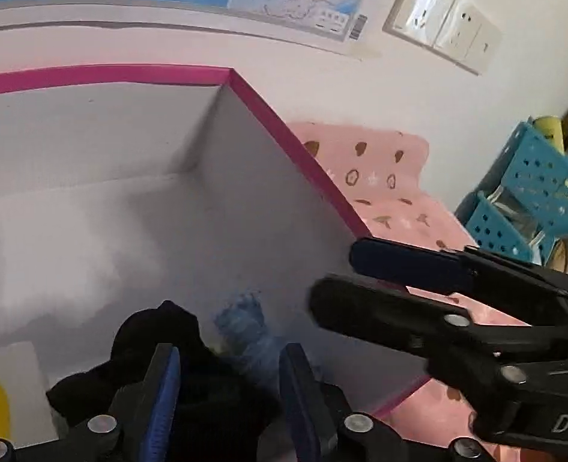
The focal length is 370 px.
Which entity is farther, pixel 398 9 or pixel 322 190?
pixel 398 9

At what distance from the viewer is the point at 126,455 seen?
62 mm

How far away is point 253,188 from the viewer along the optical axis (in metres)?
0.244

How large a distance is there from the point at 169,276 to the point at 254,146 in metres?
0.101

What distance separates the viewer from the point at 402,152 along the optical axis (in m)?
0.453

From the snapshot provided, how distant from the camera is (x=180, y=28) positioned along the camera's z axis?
0.232m

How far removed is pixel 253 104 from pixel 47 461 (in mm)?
222

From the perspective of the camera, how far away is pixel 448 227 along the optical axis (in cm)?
43.9

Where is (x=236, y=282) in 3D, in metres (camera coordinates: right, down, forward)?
(-0.032, 0.035, 0.252)

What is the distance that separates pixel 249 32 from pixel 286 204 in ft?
0.483

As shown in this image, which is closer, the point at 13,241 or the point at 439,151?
the point at 13,241

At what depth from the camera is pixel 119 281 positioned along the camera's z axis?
21.4 centimetres

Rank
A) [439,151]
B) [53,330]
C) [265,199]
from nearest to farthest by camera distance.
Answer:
[53,330], [265,199], [439,151]

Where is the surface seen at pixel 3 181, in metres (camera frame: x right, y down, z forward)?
(-0.188, -0.038, 0.199)

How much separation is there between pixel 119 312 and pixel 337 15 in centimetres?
29.4

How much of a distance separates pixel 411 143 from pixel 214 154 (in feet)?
0.964

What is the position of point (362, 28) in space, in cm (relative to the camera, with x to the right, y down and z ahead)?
(8.0, -19.1, 31.2)

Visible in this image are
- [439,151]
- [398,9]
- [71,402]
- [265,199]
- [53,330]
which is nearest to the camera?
[71,402]

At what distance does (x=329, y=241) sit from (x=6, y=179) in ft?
0.705

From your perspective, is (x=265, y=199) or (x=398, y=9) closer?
(x=265, y=199)

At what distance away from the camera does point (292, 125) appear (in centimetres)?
35.3

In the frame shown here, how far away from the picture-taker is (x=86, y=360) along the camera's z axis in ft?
0.563

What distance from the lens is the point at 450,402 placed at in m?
0.254
